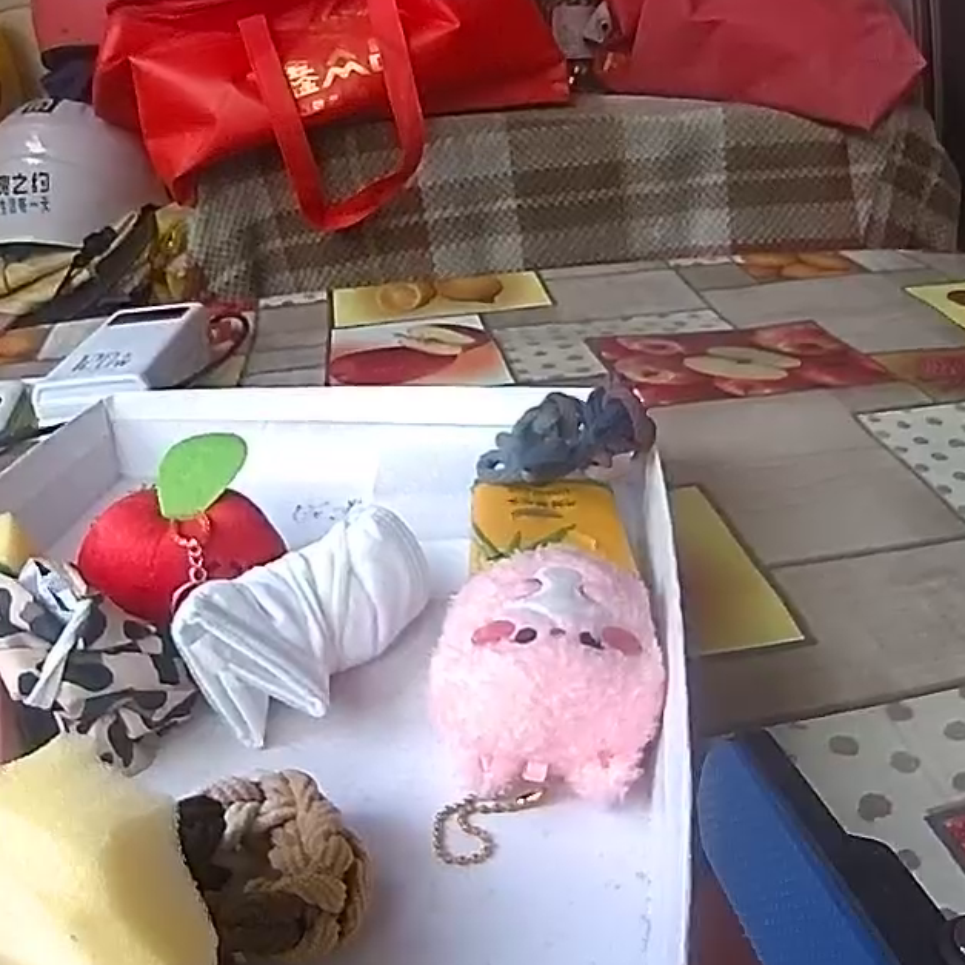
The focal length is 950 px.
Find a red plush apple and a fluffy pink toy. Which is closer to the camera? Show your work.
Red plush apple: pixel (182, 533), depth ≈ 28.6 cm
Fluffy pink toy: pixel (550, 671), depth ≈ 22.1 cm
Compare the depths: 22.1 < 28.6
Answer: fluffy pink toy
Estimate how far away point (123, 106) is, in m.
0.839
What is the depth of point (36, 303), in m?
0.870
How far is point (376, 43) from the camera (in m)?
0.725
